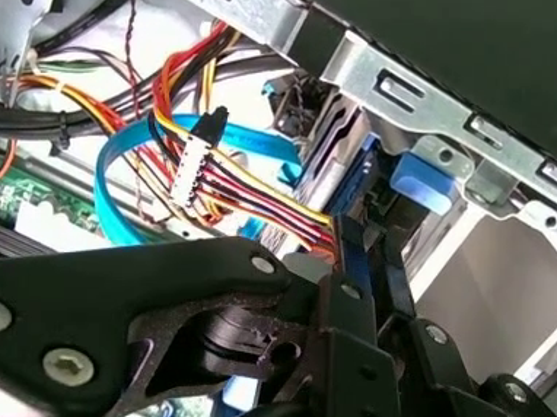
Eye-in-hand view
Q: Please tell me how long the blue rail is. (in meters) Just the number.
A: 0.017
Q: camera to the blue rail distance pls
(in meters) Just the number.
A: 0.152
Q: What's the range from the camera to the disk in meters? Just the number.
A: 0.177
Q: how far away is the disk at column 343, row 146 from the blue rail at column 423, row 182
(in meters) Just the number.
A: 0.036
